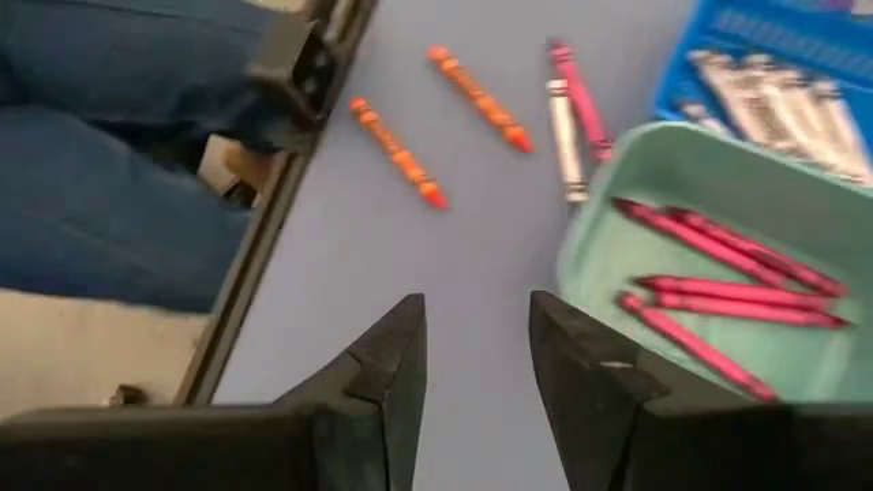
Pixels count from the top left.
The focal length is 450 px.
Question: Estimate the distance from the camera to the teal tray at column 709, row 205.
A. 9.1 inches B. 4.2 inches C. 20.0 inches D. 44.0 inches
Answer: A

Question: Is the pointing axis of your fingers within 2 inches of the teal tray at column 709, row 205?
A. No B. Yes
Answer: A

